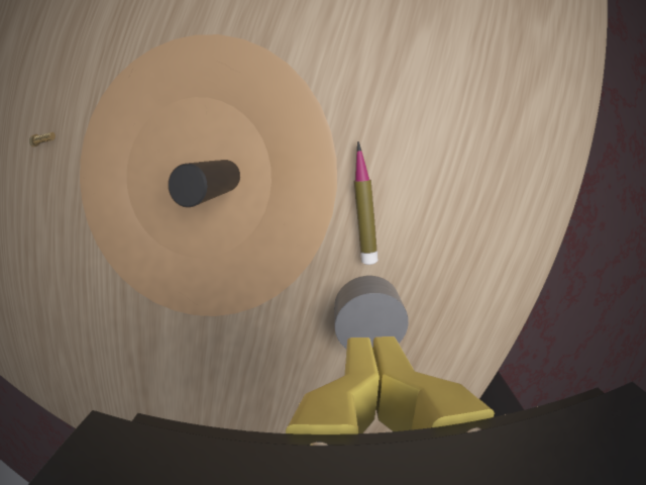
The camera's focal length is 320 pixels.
distance between the cylinder at (x=202, y=181) and the bolt at (x=40, y=139): 217 mm
lens-to-cylinder at (x=202, y=181) distance: 151 mm
the plate at (x=205, y=122)–the marker at (x=364, y=210) distance: 130 mm
farthest of the marker at (x=364, y=210) and pixel (x=246, y=360): Pixel (x=246, y=360)
the bolt at (x=40, y=139) depth (from camera): 199 mm
lens-to-plate at (x=205, y=122) distance: 204 mm
camera range to pixel (x=611, y=273): 941 mm
sensor-to-pixel (x=261, y=277) distance: 227 mm
